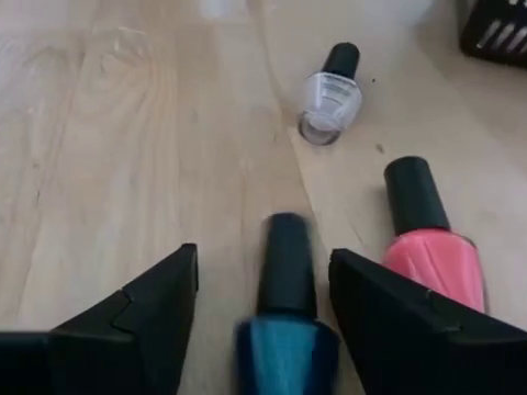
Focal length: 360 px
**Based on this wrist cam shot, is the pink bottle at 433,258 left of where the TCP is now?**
no

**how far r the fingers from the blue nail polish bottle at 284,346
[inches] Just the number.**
1

